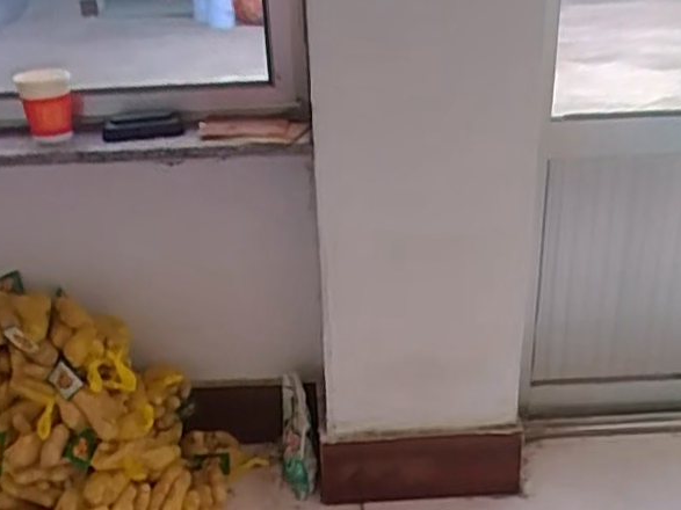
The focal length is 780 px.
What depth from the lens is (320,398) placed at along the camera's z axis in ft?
4.190

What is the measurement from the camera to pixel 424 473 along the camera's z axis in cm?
122.7

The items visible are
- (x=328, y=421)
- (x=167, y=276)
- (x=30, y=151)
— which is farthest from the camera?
(x=167, y=276)

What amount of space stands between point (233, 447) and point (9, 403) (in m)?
0.366

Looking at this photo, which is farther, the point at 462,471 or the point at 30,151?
the point at 462,471

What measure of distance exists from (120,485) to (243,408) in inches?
11.38

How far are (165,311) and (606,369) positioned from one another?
829 mm

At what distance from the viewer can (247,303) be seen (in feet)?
4.556

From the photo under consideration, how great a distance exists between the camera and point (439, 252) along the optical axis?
1189mm

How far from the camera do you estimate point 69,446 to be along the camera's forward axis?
3.725 ft

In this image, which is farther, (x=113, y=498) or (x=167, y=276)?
(x=167, y=276)

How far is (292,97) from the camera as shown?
45.99 inches

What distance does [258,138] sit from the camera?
1096 millimetres

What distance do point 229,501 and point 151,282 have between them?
44.0cm

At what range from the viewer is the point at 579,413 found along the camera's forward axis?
4.609 feet

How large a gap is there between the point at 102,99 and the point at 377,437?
69.5cm

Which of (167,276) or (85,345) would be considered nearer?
(85,345)

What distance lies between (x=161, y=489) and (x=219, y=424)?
0.243 m

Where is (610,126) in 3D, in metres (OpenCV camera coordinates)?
(0.460, -0.218, 1.316)

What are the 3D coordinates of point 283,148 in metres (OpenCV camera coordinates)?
(-0.081, -0.151, 1.104)

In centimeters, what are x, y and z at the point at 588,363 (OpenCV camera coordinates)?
(46.3, 20.2, 144.2)

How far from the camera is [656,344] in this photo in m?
1.445

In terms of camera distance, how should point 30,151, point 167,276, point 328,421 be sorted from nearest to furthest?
point 30,151
point 328,421
point 167,276
